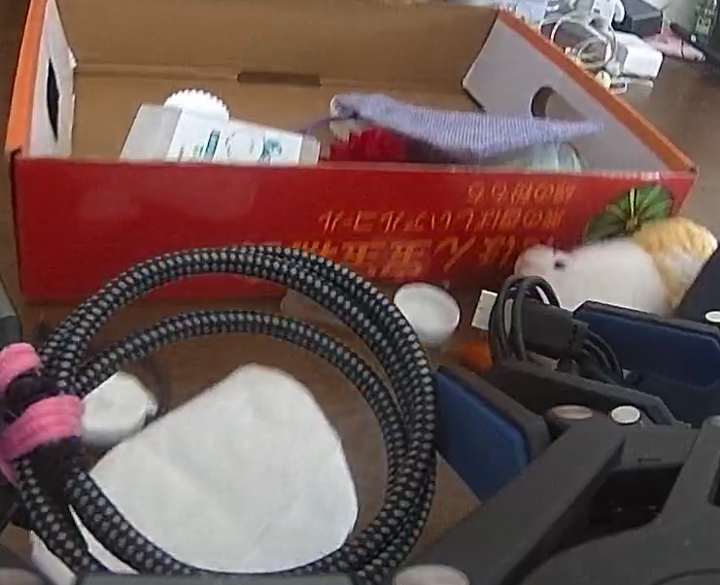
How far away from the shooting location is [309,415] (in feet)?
0.808

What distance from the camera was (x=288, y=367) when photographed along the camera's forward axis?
0.927 feet

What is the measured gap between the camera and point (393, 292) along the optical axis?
0.329 m

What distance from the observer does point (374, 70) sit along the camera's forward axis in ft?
1.650

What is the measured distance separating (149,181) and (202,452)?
0.317 ft

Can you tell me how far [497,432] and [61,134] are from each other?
28.9 centimetres

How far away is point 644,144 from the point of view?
0.383 meters

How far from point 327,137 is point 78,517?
1.118 ft

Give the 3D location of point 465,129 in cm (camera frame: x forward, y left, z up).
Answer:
(36.0, -5.5, 8.1)

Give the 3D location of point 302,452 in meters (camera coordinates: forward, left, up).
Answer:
(0.235, 0.018, -0.053)

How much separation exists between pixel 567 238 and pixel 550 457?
0.880 ft

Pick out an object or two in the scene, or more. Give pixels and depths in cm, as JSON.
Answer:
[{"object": "purple pouch", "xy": [459, 125], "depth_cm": 36.5}]

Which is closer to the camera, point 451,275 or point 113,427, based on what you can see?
point 113,427

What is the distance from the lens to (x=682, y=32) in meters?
0.830

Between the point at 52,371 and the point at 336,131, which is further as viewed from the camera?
the point at 336,131

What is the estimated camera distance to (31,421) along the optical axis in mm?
125

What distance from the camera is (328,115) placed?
0.461 meters

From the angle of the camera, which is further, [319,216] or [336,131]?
[336,131]
